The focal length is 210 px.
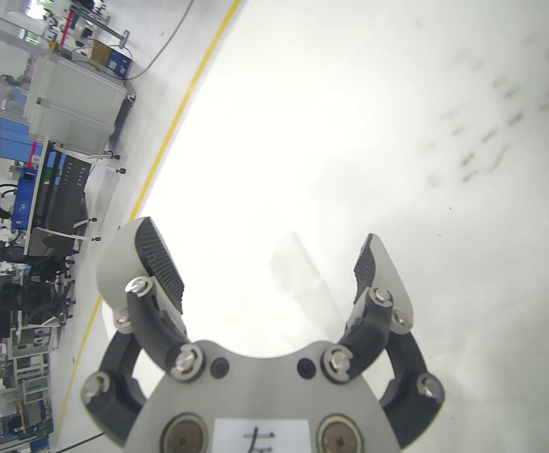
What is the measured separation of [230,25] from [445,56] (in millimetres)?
1934

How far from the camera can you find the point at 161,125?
6.305ft

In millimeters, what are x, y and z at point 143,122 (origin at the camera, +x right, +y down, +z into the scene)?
(-1356, -1135, 2170)

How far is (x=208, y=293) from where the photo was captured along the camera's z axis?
0.811 ft

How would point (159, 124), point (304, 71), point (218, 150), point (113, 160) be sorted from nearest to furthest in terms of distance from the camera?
1. point (304, 71)
2. point (218, 150)
3. point (159, 124)
4. point (113, 160)

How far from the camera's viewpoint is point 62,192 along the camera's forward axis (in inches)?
88.96

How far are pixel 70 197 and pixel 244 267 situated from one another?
3.193m

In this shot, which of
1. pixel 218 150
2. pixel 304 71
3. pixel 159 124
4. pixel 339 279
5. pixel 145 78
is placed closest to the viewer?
pixel 339 279

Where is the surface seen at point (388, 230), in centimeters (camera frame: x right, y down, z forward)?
(8.7, 0.3, 14.5)

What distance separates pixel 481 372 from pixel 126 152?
9.957 ft

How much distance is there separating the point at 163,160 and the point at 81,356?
325.1 cm

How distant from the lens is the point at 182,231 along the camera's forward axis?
28.4cm

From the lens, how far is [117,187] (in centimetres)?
244.5

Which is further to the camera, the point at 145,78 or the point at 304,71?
the point at 145,78

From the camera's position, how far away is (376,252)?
0.327ft

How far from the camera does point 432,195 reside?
0.131 meters

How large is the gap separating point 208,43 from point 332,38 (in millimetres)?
2015

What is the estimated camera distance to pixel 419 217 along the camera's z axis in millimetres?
135

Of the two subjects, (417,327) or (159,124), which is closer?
(417,327)

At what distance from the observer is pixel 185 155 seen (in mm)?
298

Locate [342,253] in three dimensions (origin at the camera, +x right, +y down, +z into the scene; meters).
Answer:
(0.060, 0.021, 0.163)

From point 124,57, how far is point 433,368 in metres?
4.150

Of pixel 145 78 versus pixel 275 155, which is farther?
pixel 145 78
